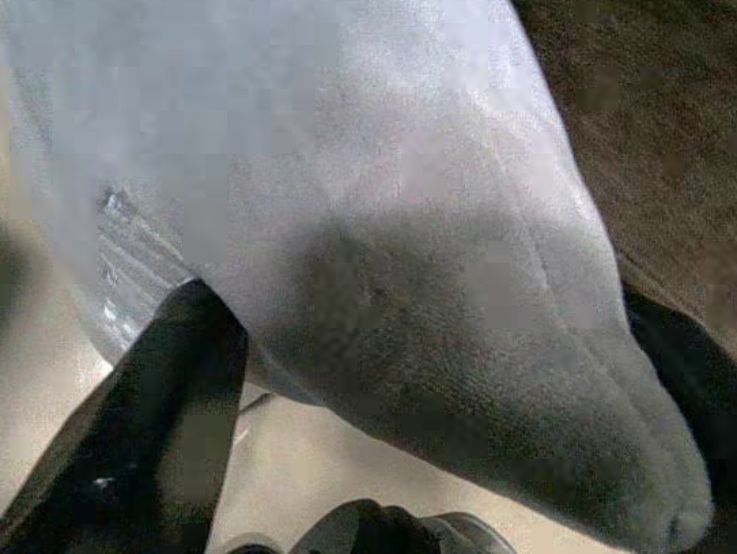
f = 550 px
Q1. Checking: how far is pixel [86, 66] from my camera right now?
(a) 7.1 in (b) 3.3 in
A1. b

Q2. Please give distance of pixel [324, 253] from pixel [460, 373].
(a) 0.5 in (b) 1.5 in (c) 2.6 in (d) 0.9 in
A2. d

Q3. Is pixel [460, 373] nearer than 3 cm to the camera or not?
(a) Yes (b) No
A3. b

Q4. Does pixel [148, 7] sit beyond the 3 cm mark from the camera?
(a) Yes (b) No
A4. a

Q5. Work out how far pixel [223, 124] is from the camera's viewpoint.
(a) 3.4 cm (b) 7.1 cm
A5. b

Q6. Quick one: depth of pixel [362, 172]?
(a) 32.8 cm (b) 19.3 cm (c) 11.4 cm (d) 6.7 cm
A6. d

